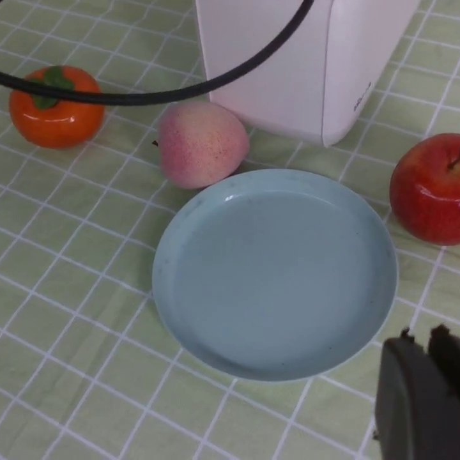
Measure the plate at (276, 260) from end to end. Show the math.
True size ≈ 18.7 cm
Endpoints: (152, 275), (397, 275)
Size in the image = 397 - 152 = 245 px
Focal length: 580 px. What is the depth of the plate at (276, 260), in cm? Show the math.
Depth = focal length * true size / size in the image = 580 * 18.7 / 245 = 44.3 cm
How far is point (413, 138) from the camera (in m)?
0.511
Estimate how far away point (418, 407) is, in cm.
8.8
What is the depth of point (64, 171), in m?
0.569
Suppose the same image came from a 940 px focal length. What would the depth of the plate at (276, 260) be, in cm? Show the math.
Depth = focal length * true size / size in the image = 940 * 18.7 / 245 = 71.7 cm
